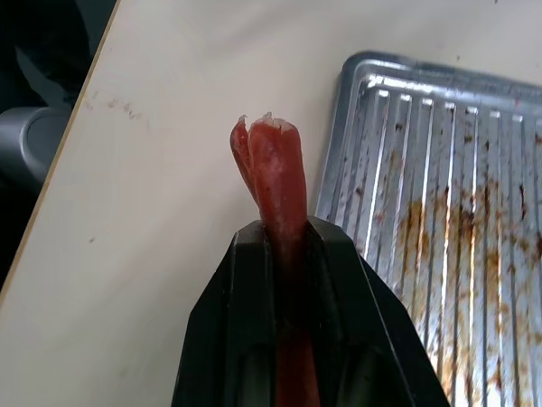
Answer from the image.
Which sits further from the lens, the point at (54,212) or the point at (120,17)?
the point at (120,17)
Which sits further from the lens, the point at (141,95) or the point at (186,222)?
the point at (141,95)
what is distance between the point at (186,222) and the point at (374,184)
0.097 meters
How far is the point at (374,184) from where the picture was taken?
0.185 meters
